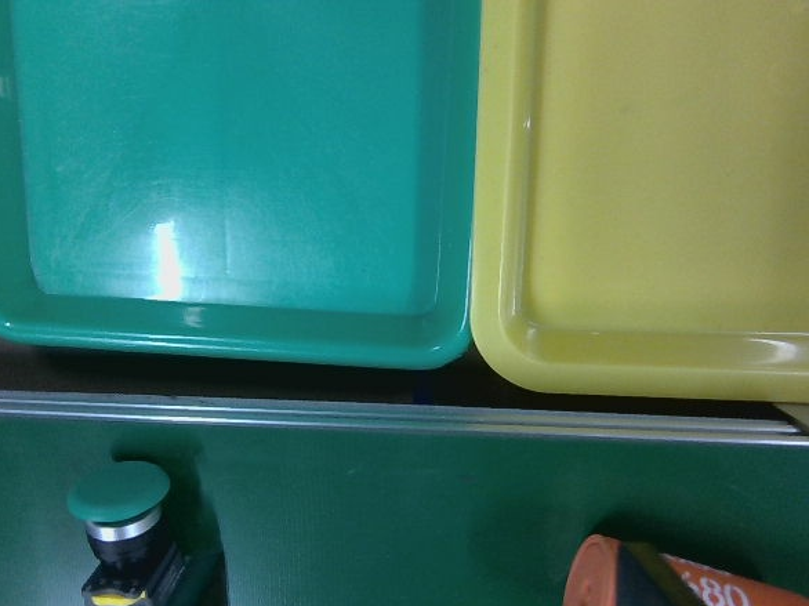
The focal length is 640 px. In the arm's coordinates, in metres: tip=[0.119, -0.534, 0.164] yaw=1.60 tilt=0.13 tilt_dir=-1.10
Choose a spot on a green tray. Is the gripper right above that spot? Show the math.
Green tray: at (231, 178)
Where the gripper would land: (429, 436)
Offset right in the picture ≈ -0.096 m
Offset up in the picture ≈ 0.106 m
Picture right, in the arm's axes = (cos(yaw), sin(yaw)) = (cos(1.60), sin(1.60)) = (-0.029, 1.000)
Picture up, in the arm's axes = (-sin(yaw), cos(yaw)) = (-1.000, -0.029)
Move = offset right * picture right + offset up * picture up = -0.096 * (-0.029, 1.000) + 0.106 * (-1.000, -0.029) = (-0.103, -0.099) m
Goal = tip + move = (0.119, -0.534) + (-0.103, -0.099) = (0.016, -0.633) m
Distance to move = sqrt((-0.103)^2 + (-0.099)^2) = 0.143 m
Lined up (within 0.02 m)? 0.143 >= 0.02, so no
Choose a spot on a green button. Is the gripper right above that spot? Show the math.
Green button: at (120, 490)
Where the gripper would land: (429, 436)
Offset right in the picture ≈ -0.125 m
Offset up in the picture ≈ -0.021 m
Picture right, in the arm's axes = (cos(yaw), sin(yaw)) = (cos(1.60), sin(1.60)) = (-0.029, 1.000)
Picture up, in the arm's axes = (-sin(yaw), cos(yaw)) = (-1.000, -0.029)
Move = offset right * picture right + offset up * picture up = -0.125 * (-0.029, 1.000) + (-0.021) * (-1.000, -0.029) = (0.025, -0.124) m
Goal = tip + move = (0.119, -0.534) + (0.025, -0.124) = (0.144, -0.658) m
Distance to move = sqrt(0.025^2 + (-0.124)^2) = 0.126 m
Lined up (within 0.02 m)? 0.126 >= 0.02, so no
